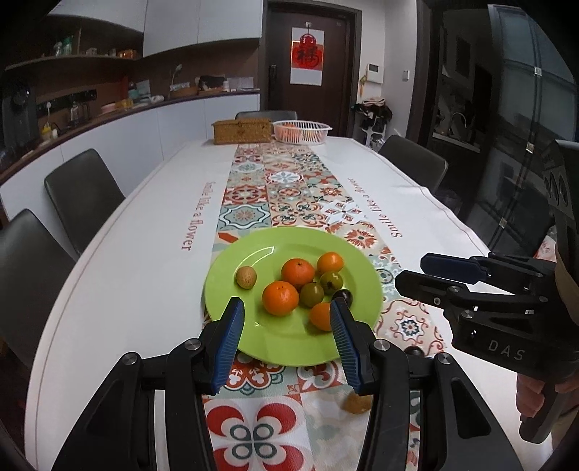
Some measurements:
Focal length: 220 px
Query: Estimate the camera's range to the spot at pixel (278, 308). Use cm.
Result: 22.8 centimetres.
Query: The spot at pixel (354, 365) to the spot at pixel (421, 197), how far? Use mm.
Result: 620 millimetres.
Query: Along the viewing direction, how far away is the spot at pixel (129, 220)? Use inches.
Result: 15.9 inches.
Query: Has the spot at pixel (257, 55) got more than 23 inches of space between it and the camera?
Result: Yes.
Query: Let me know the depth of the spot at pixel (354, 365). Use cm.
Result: 7.4 centimetres.
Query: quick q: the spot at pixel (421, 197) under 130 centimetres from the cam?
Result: Yes.
